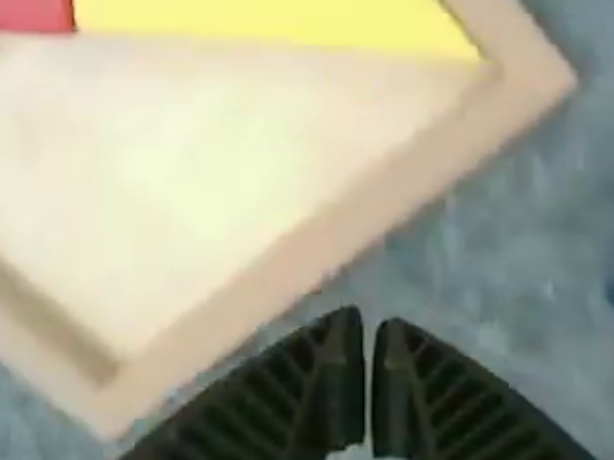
**Question:** distance camera point 613,420
(A) 193 millimeters
(B) 106 millimeters
**Answer:** A

**Question:** does the camera sit more than 90 millimeters from point 519,264
(A) No
(B) Yes
**Answer:** B

**Question:** Depth estimate for point 164,168, please.
(A) 176 millimeters
(B) 54 millimeters
(C) 30 millimeters
(D) 98 millimeters
**Answer:** A

**Question:** Looking at this photo, what's the depth of point 131,86?
(A) 298 millimeters
(B) 169 millimeters
**Answer:** B

**Question:** Point 552,170 is how far from the camera?
(A) 89 millimeters
(B) 324 millimeters
(C) 170 millimeters
**Answer:** C

